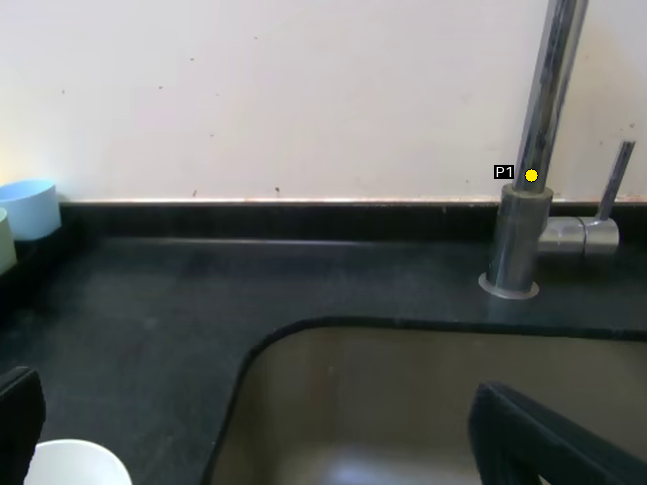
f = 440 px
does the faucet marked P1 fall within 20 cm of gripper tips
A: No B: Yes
A
